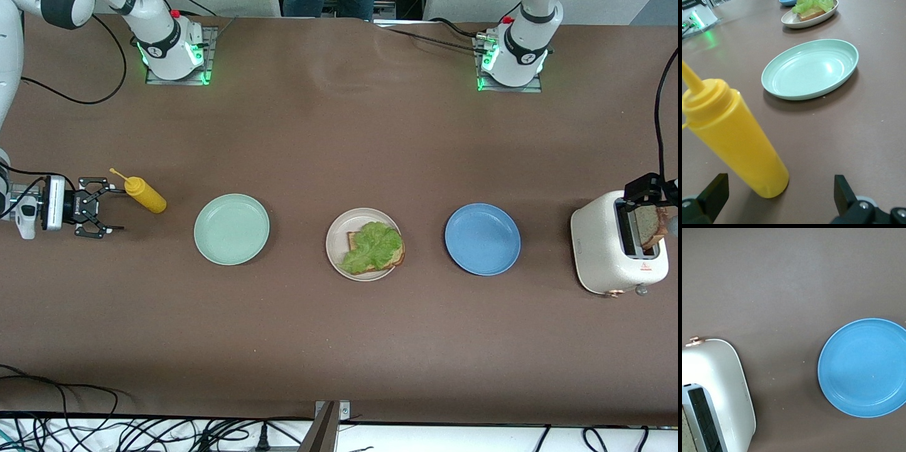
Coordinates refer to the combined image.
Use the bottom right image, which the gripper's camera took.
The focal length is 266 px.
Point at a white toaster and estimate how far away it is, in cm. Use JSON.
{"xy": [726, 400], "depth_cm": 41.9}
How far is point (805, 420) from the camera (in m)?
0.572
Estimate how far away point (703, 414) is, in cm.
43.5
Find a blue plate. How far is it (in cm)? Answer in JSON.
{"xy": [870, 367], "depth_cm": 53.3}
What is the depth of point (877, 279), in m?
0.505
